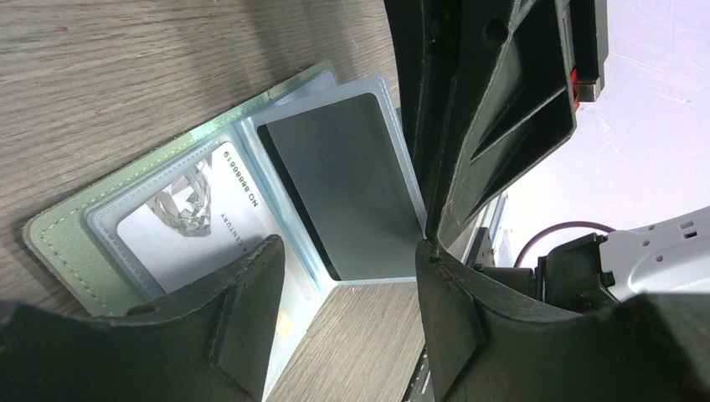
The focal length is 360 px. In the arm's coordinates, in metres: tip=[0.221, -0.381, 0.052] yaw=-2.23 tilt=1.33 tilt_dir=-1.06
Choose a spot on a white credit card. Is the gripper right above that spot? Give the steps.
White credit card: pixel (203, 221)
Going straight down, the gripper lands at: (298, 250)
Error right in the image ~ -0.050 m
Error up in the image ~ 0.006 m
Image right, in the arm's axes = (cos(yaw), sin(yaw)) = (cos(-2.23), sin(-2.23)) = (-0.612, -0.790)
Image up, in the arm's axes = (-sin(yaw), cos(yaw)) = (0.790, -0.612)
Move = error right * image right + error up * image up = -0.050 * (-0.612, -0.790) + 0.006 * (0.790, -0.612) = (0.035, 0.036) m
Target = tip + move = (0.221, -0.381) + (0.035, 0.036) = (0.256, -0.345) m
Length of the move = sqrt(0.035**2 + 0.036**2) = 0.050 m
Lined up (within 0.02 m)? 0.050 >= 0.02, so no
